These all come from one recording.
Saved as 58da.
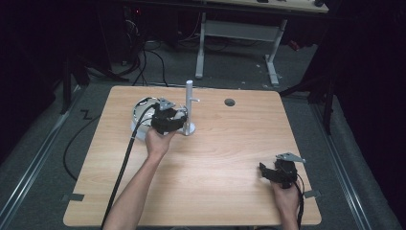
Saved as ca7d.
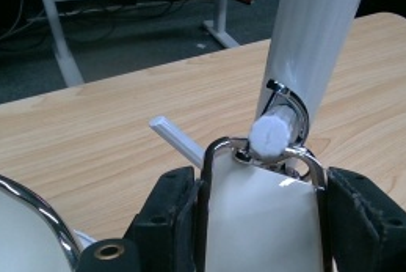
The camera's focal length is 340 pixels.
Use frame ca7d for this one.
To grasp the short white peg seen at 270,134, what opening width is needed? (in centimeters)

The true width of the short white peg seen at 270,134 is 1.3 centimeters.

